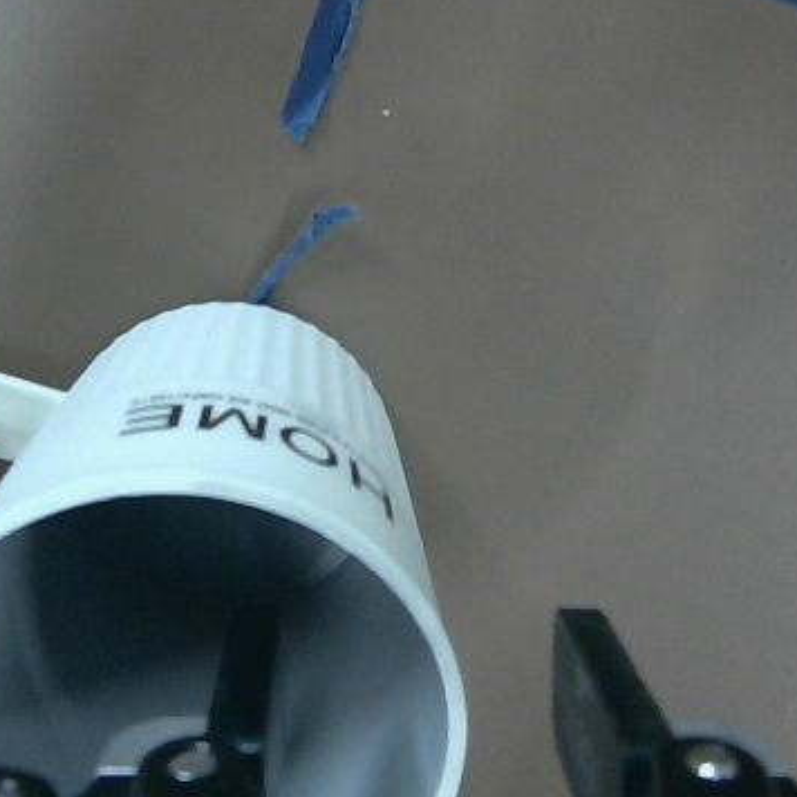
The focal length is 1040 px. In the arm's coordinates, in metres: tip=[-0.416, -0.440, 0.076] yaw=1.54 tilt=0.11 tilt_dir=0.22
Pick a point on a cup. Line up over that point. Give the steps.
Cup: at (211, 475)
Going straight down, the gripper lands at: (415, 672)
Gap right in the image ≈ -0.028 m
Gap up in the image ≈ 0.038 m
Image right, in the arm's axes = (cos(yaw), sin(yaw)) = (cos(1.54), sin(1.54)) = (0.031, 1.000)
Image up, in the arm's axes = (-sin(yaw), cos(yaw)) = (-1.000, 0.031)
Move = gap right × image right + gap up × image up = -0.028 × (0.031, 1.000) + 0.038 × (-1.000, 0.031) = (-0.039, -0.027) m
Goal = tip + move = (-0.416, -0.440) + (-0.039, -0.027) = (-0.455, -0.467) m
Distance to move = √((-0.039)² + (-0.027)²) = 0.047 m
Lined up before the move (within 0.02 m)? 0.047 ≥ 0.02, so no
